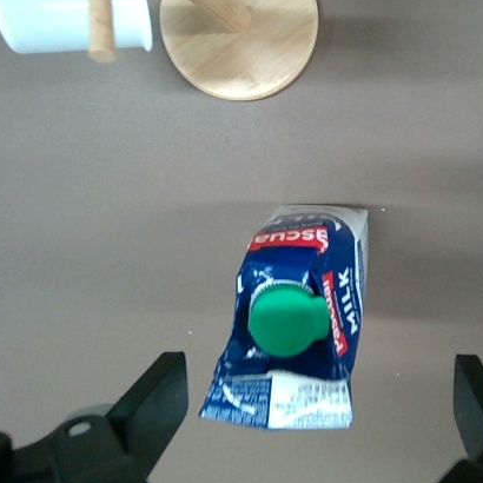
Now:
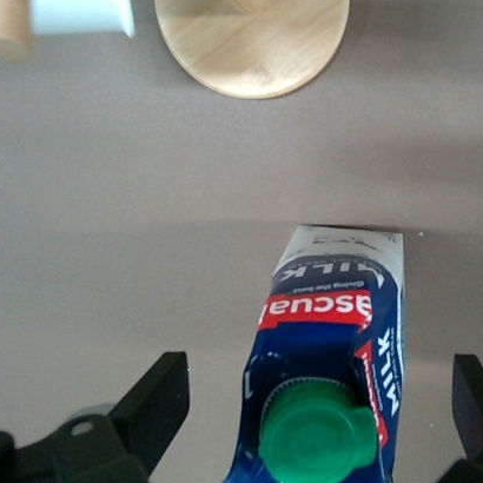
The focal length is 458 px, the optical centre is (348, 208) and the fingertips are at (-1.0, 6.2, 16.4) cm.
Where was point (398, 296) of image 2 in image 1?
[355, 244]
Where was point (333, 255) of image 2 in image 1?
[304, 213]
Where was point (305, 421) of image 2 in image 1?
[278, 305]
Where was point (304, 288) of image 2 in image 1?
[280, 228]
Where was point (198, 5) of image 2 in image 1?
[195, 25]
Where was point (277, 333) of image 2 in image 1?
[259, 253]
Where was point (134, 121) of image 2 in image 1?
[143, 121]
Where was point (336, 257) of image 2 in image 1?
[306, 213]
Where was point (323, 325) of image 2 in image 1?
[292, 248]
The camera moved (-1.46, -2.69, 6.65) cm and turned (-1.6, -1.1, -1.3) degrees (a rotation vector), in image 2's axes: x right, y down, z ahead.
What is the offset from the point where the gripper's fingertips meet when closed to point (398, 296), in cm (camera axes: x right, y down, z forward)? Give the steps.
Same point in image 1: (355, 244)
Lens distortion: small
With the camera's turn undone = (355, 244) rotated by (1.6, 1.1, 1.3) degrees = (363, 231)
Shift in y = 231 − 296 = -65 px
Pixels from centre = 231 − 208 = 23 px
Depth = (focal length × move down − pixels from centre × move ahead) / shift = (458 × (-2.69) − 23 × 6.65) / (-65) = (-1232.02 − 152.95) / (-65) = -1384.97 / (-65) = 21.3 cm
Right of the camera = (x − centre x) × depth / focal length = (398 − 348) × 21.3 / 458 = 2.3 cm
Down from the camera = (y − centre y) × depth / focal length = (296 − 208) × 21.3 / 458 = 4.1 cm
Offset = (right, down, depth) − fingertips = (2.3, 4.1, 21.3) − (-1.0, 6.2, 16.4) = (3.3, -2.1, 4.9) cm
Between the fingers? no
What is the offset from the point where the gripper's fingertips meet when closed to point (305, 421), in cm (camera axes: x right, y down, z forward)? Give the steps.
Same point in image 1: (278, 305)
Lens distortion: small
With the camera's turn undone = (278, 305) rotated by (1.6, 1.1, 1.3) degrees = (285, 290)
Shift in y = 290 − 421 = -131 px
Pixels from centre = 290 − 208 = 82 px
Depth = (focal length × move down − pixels from centre × move ahead) / shift = (458 × (-2.69) − 82 × 6.65) / (-131) = (-1232.02 − 545.3) / (-131) = -1777.32 / (-131) = 13.6 cm
Right of the camera = (x − centre x) × depth / focal length = (305 − 348) × 13.6 / 458 = -1.3 cm
Down from the camera = (y − centre y) × depth / focal length = (421 − 208) × 13.6 / 458 = 6.3 cm
Offset = (right, down, depth) − fingertips = (-1.3, 6.3, 13.6) − (-1.0, 6.2, 16.4) = (-0.3, 0.1, -2.8) cm
Between the fingers? maybe
